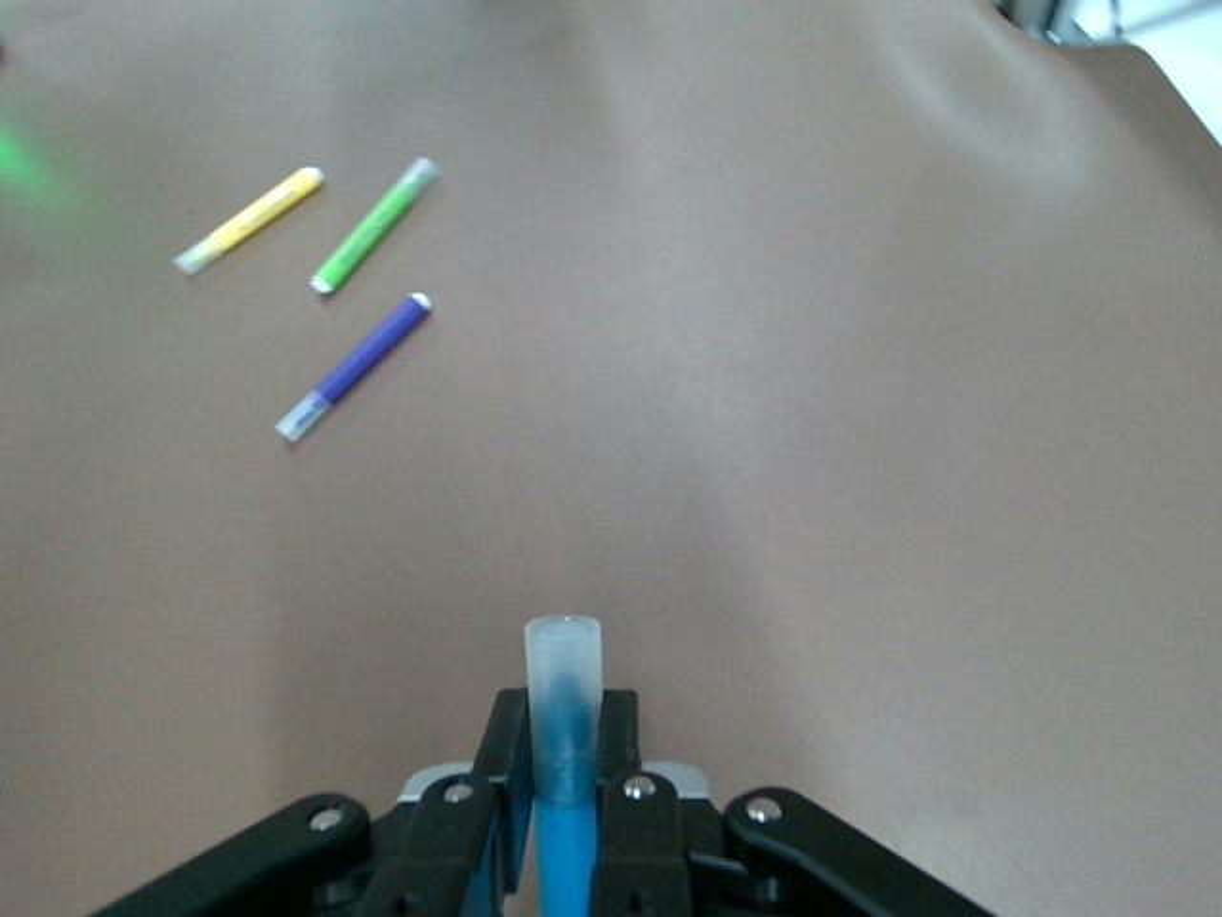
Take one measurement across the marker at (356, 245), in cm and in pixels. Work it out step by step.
True size ≈ 13.6 cm
Edges: (317, 291), (431, 162)
Apparent size = √((431 - 317)² + (291 - 162)²) = 172 px
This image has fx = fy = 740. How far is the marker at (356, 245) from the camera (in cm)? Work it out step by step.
Distance = focal length · true size / apparent size = 740 · 13.6 / 172 = 58.5 cm
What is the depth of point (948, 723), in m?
0.34
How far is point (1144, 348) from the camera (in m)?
0.39
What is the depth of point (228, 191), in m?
0.62
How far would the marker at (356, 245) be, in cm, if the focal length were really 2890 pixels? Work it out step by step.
Distance = focal length · true size / apparent size = 2890 · 13.6 / 172 = 228.5 cm
